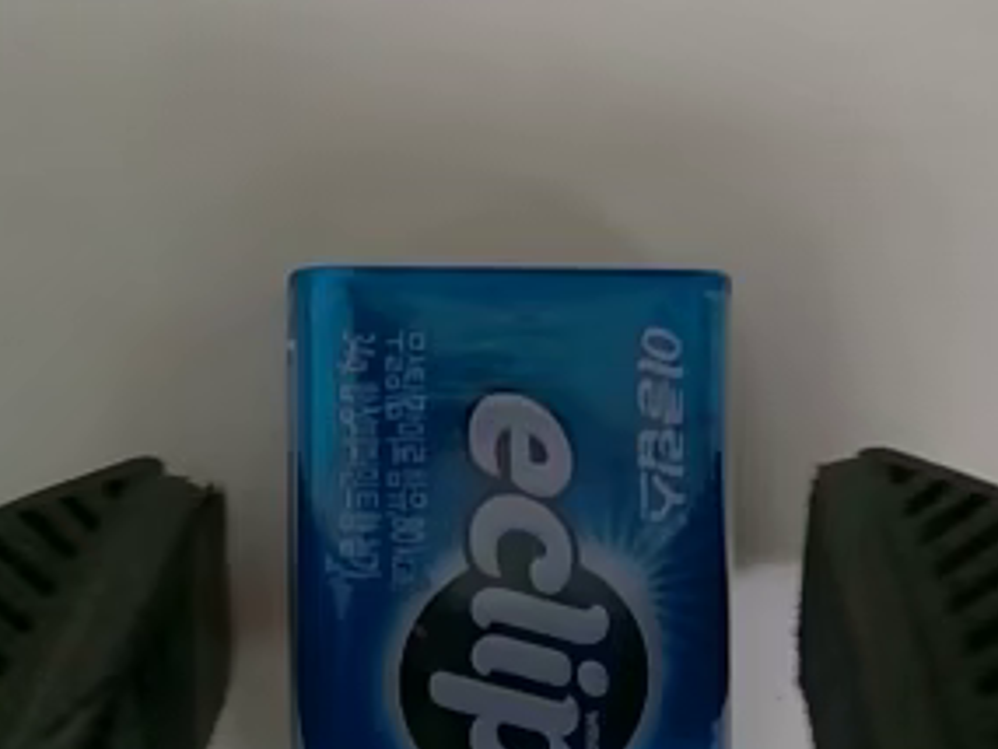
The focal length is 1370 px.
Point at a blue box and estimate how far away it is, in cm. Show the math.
Location: (509, 432)
Opposite edges: (296, 715), (723, 713)
Size in the image = √((723 − 296)² + (715 − 713)²) = 427 px
Real size ≈ 3.8 cm
Depth = focal length × real size ÷ size in the image = 1370 × 3.8 ÷ 427 = 12.2 cm
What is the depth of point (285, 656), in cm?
13.7
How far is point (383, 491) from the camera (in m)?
0.117
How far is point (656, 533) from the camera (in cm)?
12.2
